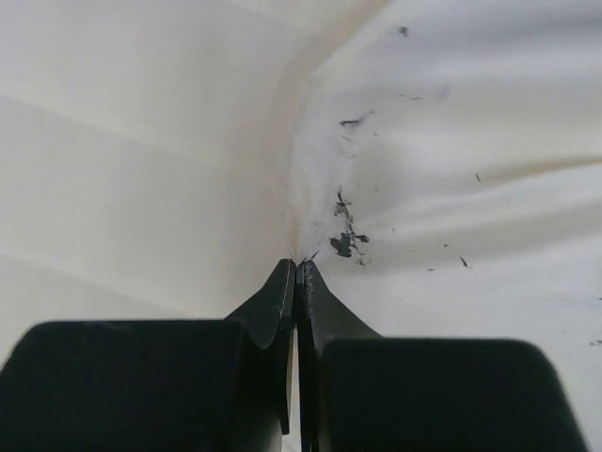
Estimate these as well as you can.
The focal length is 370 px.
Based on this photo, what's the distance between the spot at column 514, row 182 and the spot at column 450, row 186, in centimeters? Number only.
3.4
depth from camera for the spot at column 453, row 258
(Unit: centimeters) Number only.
20.4
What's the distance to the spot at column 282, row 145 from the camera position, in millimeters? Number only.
214
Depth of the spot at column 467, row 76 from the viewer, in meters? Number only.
0.186
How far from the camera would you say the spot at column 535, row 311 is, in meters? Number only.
0.212
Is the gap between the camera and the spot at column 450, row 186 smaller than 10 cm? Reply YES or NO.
NO
